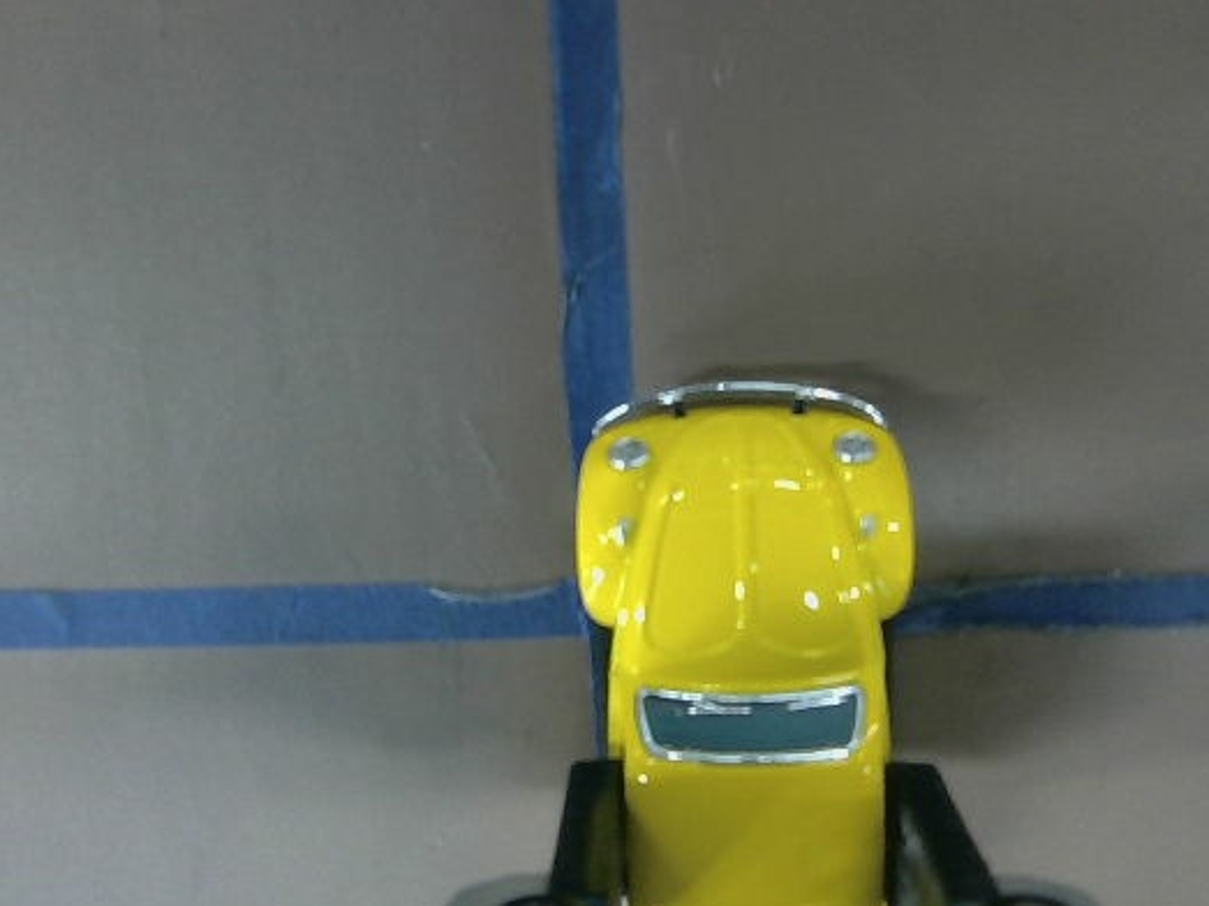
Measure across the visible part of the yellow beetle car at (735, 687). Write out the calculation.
Physical size ≈ 3.6 cm
Endpoints: (609, 687), (886, 687)
Apparent size = 886 - 609 = 277 px
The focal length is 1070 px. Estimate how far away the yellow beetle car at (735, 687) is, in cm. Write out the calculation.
Depth = focal length * physical size / apparent size = 1070 * 3.6 / 277 = 13.9 cm
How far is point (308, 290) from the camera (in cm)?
16.5
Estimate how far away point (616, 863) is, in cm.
12.5
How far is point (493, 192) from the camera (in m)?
0.162
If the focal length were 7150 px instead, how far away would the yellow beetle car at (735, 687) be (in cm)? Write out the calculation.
Depth = focal length * physical size / apparent size = 7150 * 3.6 / 277 = 92.9 cm
